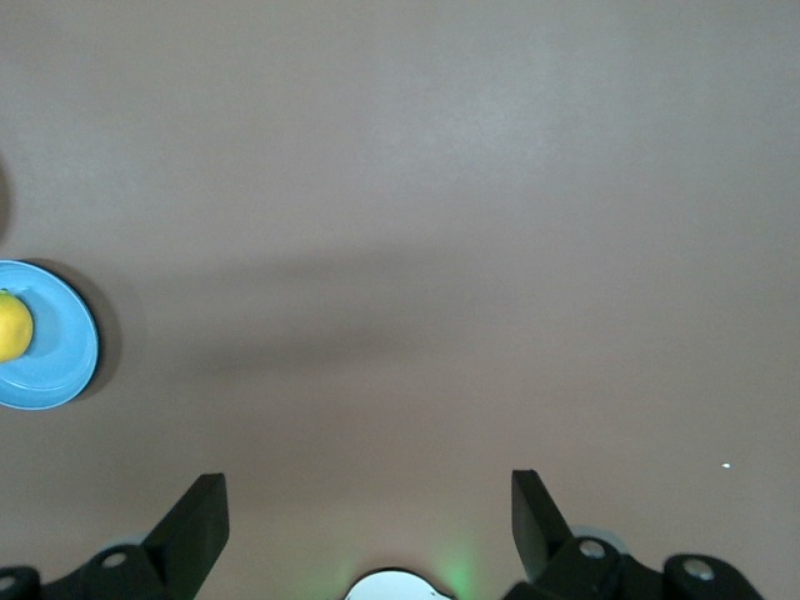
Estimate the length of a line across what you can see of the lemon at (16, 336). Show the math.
Physical span ≈ 7.4 cm
Endpoints: (16, 298), (16, 358)
Apparent span = 358 - 298 = 60 px
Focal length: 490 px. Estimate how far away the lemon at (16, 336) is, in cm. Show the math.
Depth = focal length × physical span / apparent span = 490 × 7.4 / 60 = 60.4 cm
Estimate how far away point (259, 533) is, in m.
0.690
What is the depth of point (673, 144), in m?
0.550
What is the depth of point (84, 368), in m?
0.617
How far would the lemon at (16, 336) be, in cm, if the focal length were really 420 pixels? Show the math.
Depth = focal length × physical span / apparent span = 420 × 7.4 / 60 = 51.8 cm
